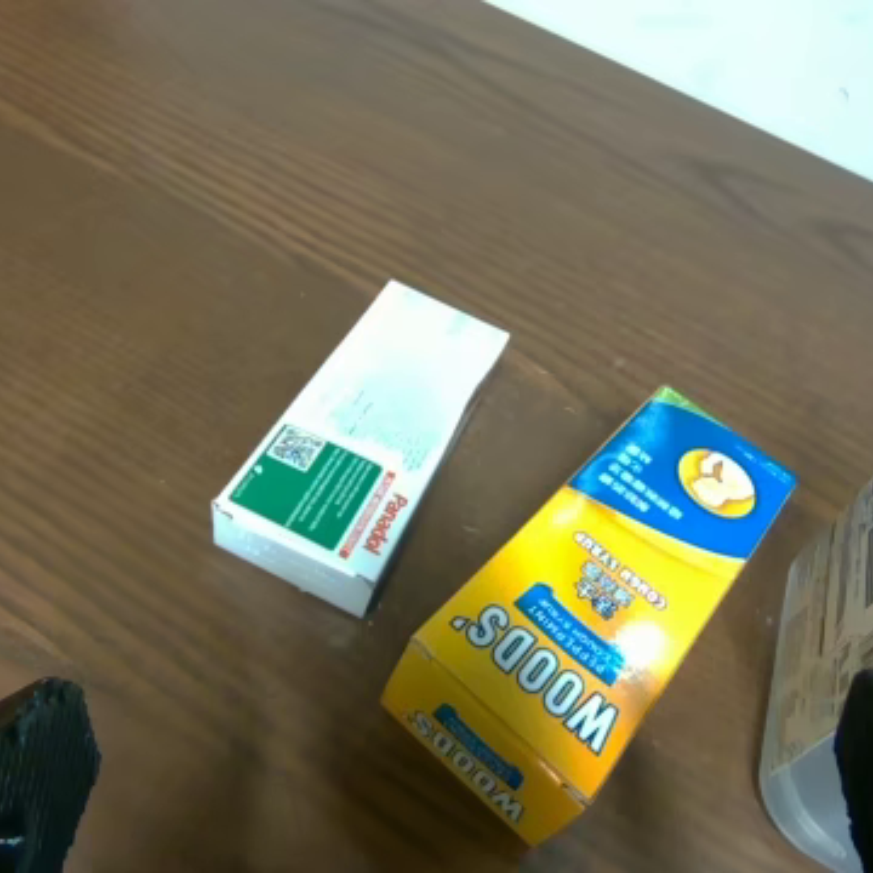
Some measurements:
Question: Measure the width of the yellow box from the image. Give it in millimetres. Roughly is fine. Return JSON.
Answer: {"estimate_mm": 55}

